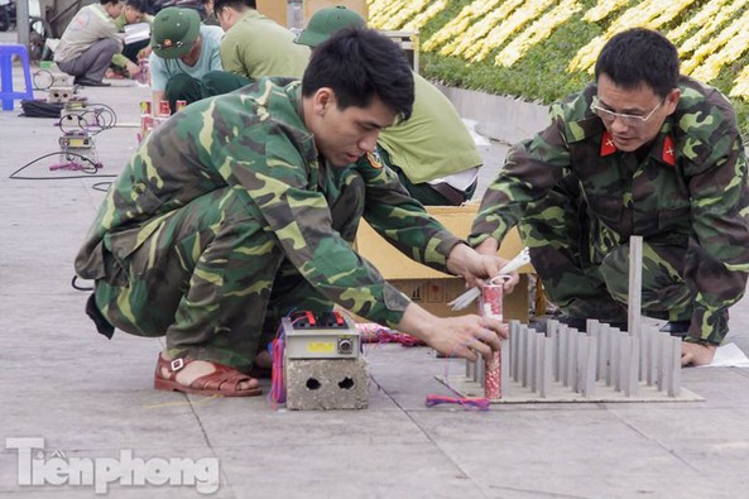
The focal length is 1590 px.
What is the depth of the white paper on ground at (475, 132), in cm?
1436.7
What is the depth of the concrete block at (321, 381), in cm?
464.5
